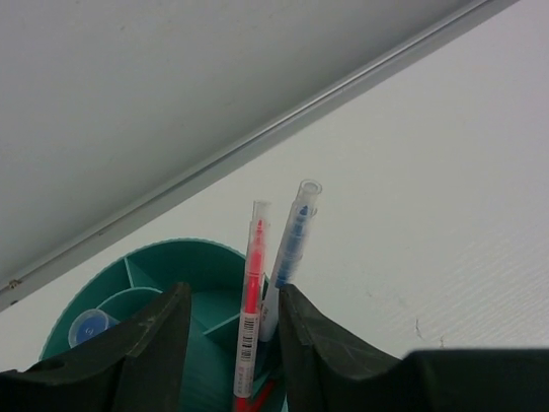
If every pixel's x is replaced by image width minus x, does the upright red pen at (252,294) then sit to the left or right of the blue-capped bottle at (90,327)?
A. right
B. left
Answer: B
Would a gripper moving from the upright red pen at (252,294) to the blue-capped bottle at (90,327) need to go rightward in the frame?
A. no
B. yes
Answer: A
